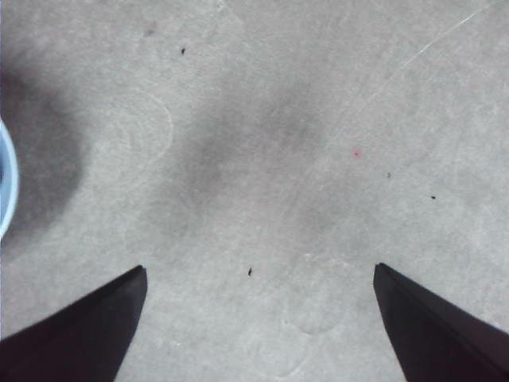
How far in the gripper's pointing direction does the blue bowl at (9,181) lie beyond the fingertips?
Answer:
Around 2.2 in forward.
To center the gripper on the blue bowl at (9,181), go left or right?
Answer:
That's left.
